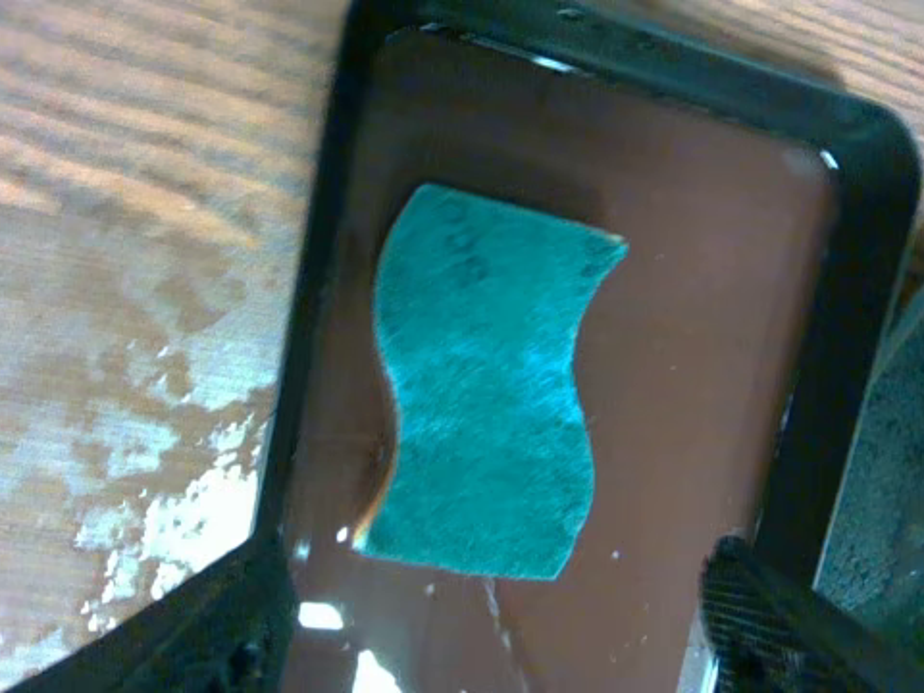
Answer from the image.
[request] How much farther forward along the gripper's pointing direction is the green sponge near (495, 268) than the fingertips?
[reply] In the pointing direction, the distance still to close between the jaws and the green sponge is 0.108 meters.
